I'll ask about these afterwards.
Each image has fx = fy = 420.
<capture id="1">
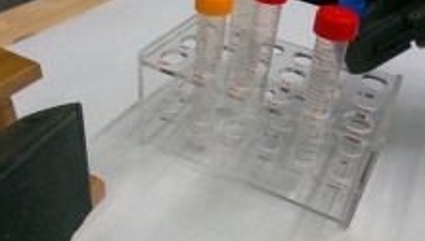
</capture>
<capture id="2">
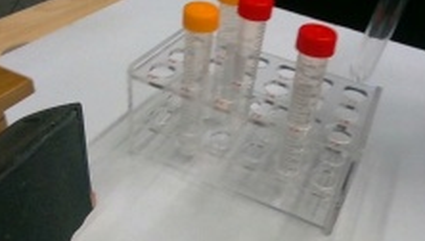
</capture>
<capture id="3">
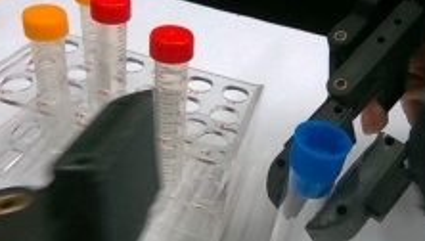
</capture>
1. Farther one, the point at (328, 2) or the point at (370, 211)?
The point at (328, 2)
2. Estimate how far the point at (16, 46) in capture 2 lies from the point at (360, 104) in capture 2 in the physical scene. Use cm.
Approximately 36.5cm
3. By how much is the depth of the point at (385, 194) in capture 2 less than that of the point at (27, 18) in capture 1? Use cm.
18.1cm
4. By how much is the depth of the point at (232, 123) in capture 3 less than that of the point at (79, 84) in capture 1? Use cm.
11.3cm
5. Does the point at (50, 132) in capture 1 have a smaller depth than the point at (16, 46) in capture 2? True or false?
True
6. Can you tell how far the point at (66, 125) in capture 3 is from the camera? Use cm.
Approximately 24.3cm
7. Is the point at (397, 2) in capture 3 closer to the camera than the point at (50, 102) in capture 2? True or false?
True
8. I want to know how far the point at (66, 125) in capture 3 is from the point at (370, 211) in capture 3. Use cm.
Approximately 17.7cm
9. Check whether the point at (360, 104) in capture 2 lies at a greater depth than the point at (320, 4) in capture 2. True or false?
False
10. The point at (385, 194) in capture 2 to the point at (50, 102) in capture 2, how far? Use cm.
Approximately 27.5cm
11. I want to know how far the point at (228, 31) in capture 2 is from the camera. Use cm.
Approximately 28.1cm
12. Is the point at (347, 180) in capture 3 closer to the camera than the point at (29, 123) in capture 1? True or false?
False
